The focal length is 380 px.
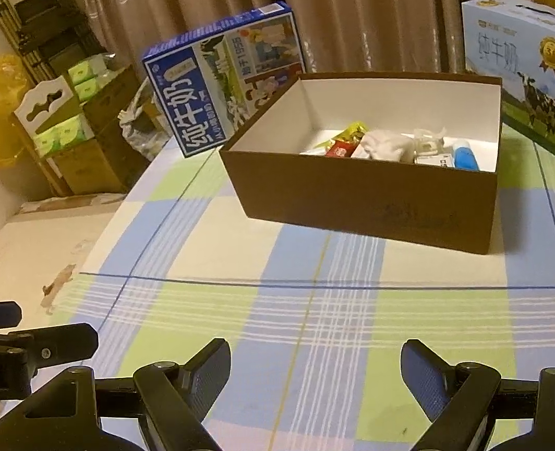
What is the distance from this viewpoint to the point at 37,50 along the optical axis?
1.51m

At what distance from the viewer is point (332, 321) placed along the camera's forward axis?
1.353ft

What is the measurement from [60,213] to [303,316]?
1358 millimetres

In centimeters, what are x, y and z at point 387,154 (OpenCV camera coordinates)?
(14.6, -9.6, 50.6)

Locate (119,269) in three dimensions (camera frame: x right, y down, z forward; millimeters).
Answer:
(-252, 65, 585)

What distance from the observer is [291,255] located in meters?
0.50

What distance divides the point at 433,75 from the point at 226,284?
0.43 metres

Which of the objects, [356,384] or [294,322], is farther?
[294,322]

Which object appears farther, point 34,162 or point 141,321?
point 34,162

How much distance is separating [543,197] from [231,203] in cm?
46.7

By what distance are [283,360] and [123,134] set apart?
115.1 cm

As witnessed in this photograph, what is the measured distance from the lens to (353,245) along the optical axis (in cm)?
48.3

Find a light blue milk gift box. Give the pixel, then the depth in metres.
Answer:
[546,74], 0.438 metres

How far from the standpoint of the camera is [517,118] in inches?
21.42

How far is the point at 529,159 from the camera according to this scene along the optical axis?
503 millimetres

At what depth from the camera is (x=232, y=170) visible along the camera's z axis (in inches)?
20.43

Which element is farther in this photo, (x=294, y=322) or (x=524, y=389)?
(x=294, y=322)

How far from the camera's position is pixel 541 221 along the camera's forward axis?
0.42 m
